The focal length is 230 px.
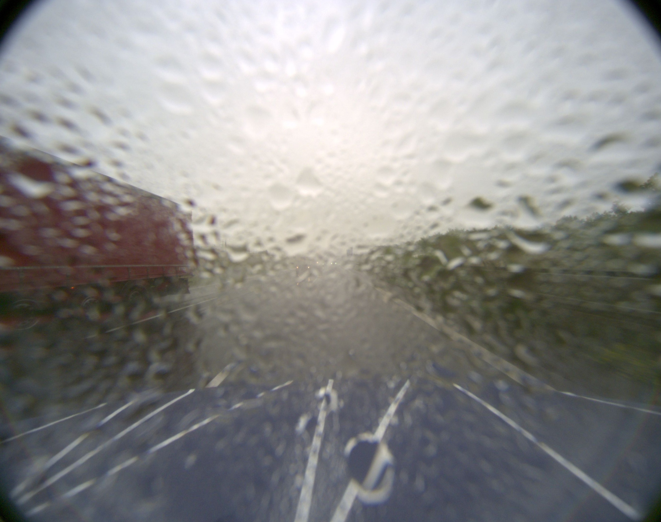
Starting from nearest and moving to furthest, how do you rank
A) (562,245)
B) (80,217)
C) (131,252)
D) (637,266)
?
(80,217)
(131,252)
(637,266)
(562,245)

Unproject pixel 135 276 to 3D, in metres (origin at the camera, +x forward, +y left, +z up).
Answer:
(7.12, 6.02, -0.40)

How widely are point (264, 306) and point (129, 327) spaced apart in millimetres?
3841

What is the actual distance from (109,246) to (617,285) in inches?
534

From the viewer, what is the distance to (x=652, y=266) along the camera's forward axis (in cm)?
2035

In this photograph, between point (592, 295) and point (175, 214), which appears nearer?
point (592, 295)

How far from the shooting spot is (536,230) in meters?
47.6

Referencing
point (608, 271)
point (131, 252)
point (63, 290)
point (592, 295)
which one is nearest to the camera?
point (592, 295)

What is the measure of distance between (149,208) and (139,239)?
119cm

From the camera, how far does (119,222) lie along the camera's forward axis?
21.9 ft

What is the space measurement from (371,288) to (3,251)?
1258cm

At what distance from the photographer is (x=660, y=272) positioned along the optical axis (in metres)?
19.5

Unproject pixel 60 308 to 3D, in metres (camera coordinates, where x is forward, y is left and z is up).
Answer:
(5.14, 6.02, -0.99)

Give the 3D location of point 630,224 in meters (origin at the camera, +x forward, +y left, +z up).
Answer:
(36.25, -46.60, 6.12)

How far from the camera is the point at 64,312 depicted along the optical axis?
5.24 metres

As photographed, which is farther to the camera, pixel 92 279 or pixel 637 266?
pixel 637 266

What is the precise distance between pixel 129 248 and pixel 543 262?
41838 millimetres

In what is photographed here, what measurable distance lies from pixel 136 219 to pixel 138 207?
0.37 m

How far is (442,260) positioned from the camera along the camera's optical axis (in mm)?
15345

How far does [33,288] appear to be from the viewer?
4.67 m

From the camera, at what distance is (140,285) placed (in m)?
7.59

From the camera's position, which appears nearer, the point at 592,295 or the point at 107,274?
the point at 592,295

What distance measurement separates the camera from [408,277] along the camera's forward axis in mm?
12459
